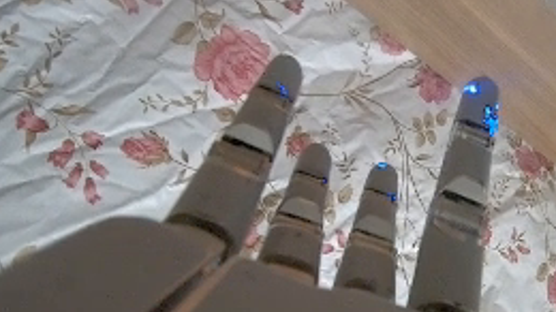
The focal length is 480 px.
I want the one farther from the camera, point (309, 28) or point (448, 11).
point (309, 28)
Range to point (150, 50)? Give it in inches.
22.6 inches
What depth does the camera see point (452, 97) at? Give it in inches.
25.7 inches
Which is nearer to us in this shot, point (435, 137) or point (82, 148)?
point (82, 148)
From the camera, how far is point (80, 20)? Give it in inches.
22.1 inches
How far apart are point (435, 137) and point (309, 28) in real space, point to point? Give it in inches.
8.4 inches
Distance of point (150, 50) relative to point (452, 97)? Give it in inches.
15.0 inches
